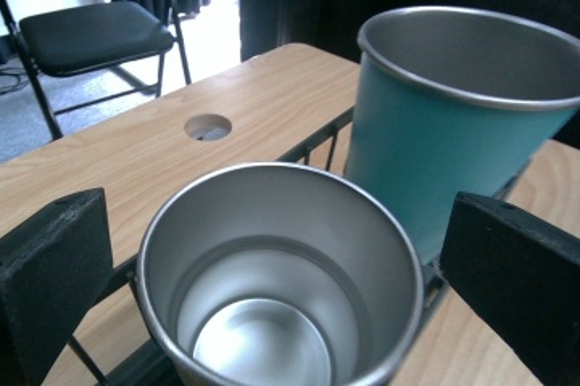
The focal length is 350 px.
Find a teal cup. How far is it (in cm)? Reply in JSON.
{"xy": [468, 140], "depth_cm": 12.1}
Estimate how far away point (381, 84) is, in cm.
13.0
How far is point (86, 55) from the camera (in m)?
0.885
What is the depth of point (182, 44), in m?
1.053
